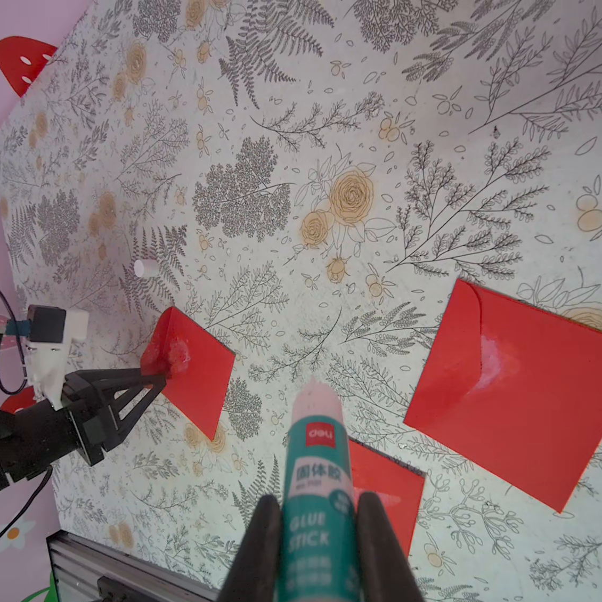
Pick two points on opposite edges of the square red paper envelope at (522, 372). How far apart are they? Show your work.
Physical size: about 11.0 cm
Edge pixels: (473, 461), (554, 315)
Apparent size = sqrt((554 - 473)^2 + (461 - 315)^2) = 167 px
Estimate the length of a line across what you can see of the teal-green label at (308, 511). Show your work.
Physical size: about 1.6 cm
Edge pixels: (283, 511), (353, 511)
Apparent size = 353 - 283 = 70 px
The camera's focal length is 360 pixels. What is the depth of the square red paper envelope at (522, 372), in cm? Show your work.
Depth = focal length * physical size / apparent size = 360 * 11.0 / 167 = 23.7 cm
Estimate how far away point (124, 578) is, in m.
0.56
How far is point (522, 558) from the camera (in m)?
0.25
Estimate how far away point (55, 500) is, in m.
0.75
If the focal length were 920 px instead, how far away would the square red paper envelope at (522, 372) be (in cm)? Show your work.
Depth = focal length * physical size / apparent size = 920 * 11.0 / 167 = 60.6 cm
